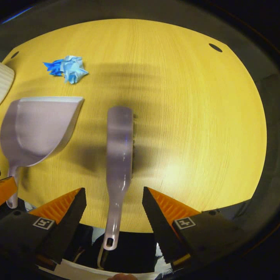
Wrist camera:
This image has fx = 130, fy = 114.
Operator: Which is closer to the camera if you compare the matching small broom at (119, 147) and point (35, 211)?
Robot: point (35, 211)
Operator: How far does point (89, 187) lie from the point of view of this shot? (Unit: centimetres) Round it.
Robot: 20
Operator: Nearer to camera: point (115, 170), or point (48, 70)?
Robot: point (115, 170)
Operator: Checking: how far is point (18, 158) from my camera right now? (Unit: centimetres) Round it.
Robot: 17
